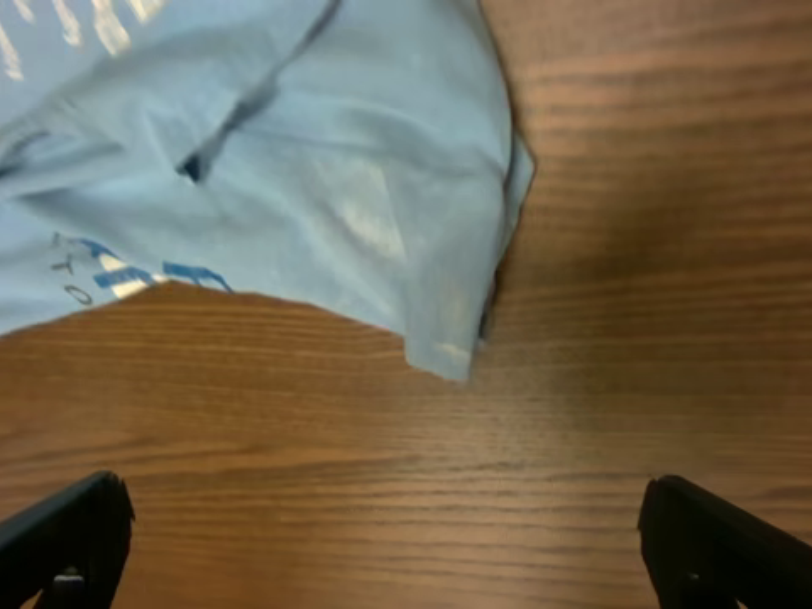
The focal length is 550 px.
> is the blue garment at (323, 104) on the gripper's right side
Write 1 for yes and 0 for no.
0
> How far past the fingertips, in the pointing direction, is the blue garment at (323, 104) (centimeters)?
16.0 centimeters
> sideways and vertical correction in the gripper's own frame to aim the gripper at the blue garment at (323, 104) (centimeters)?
2.5 centimeters to the left, 5.2 centimeters up
